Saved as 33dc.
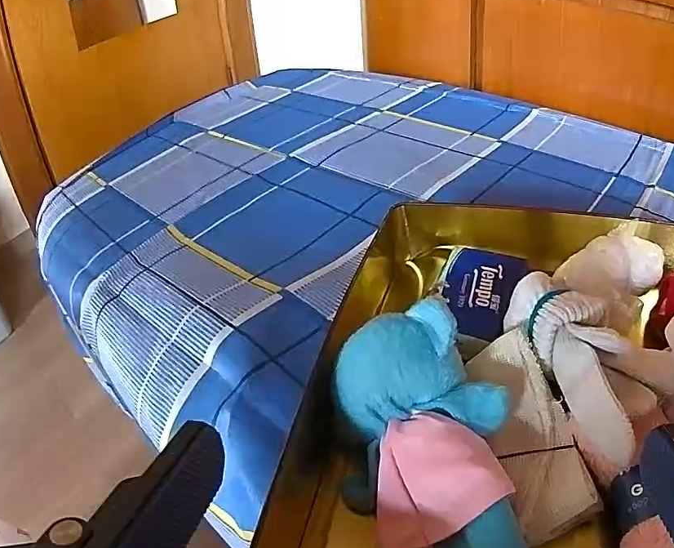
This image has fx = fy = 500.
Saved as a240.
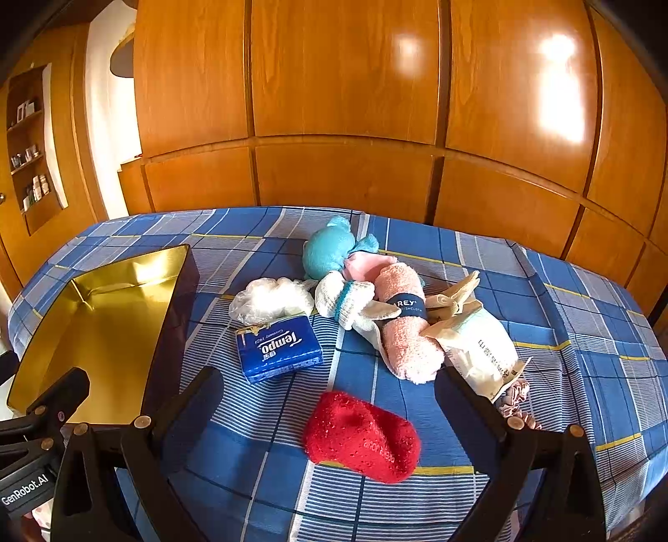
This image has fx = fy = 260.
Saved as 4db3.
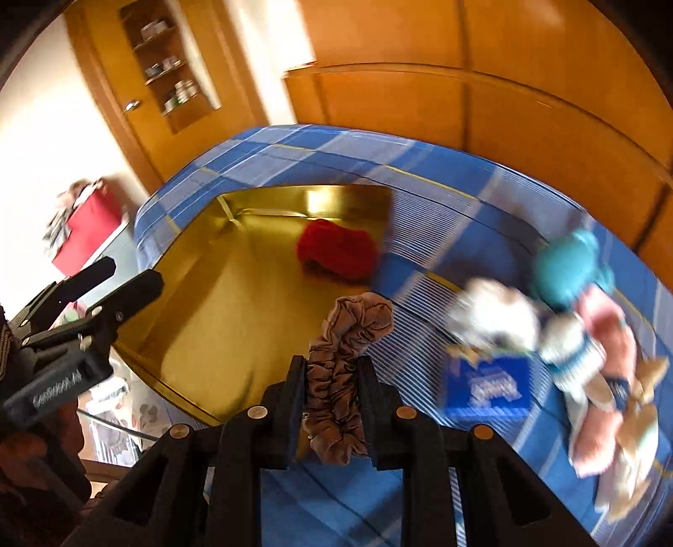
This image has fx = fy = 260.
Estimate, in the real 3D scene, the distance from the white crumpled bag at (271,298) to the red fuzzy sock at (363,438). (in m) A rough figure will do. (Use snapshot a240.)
0.16 m
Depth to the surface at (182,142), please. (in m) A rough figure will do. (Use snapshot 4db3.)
1.27 m
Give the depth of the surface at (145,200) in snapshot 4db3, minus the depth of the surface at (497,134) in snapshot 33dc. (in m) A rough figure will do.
0.79 m
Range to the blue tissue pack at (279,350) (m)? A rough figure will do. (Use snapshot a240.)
0.22 m
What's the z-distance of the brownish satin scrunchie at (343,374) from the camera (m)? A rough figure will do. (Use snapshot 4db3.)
0.11 m
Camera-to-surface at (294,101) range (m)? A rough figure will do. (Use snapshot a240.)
0.39 m
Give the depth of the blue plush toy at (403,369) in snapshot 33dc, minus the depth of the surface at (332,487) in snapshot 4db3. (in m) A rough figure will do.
0.06 m
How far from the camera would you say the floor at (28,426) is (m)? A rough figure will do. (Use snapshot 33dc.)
0.97 m
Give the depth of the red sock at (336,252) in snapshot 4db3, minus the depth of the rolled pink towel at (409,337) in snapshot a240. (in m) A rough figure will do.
0.05 m
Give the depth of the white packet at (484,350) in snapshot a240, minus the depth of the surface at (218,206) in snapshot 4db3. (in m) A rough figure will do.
-0.17 m
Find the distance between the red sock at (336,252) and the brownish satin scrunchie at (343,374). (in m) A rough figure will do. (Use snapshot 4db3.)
0.16 m
